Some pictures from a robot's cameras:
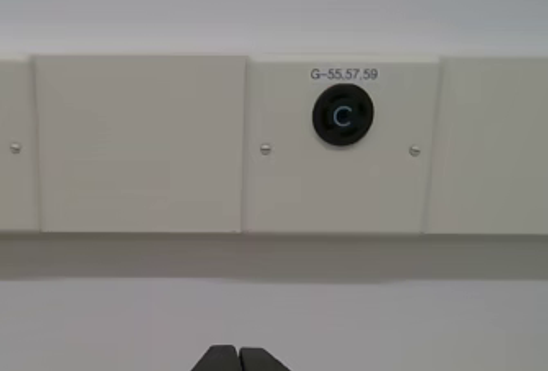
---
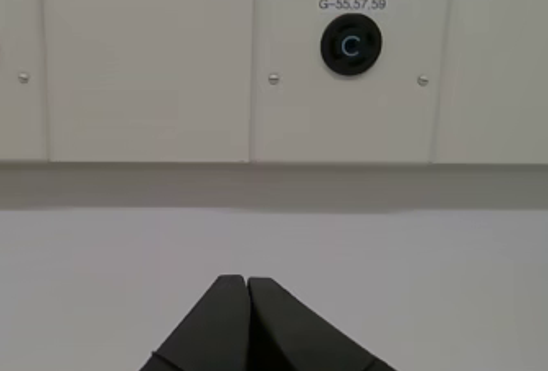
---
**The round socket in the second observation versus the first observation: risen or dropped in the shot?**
Risen.

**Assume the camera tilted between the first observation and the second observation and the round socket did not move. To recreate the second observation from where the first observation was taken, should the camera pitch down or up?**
Down.

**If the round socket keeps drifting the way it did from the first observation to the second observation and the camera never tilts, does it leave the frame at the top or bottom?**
Top.

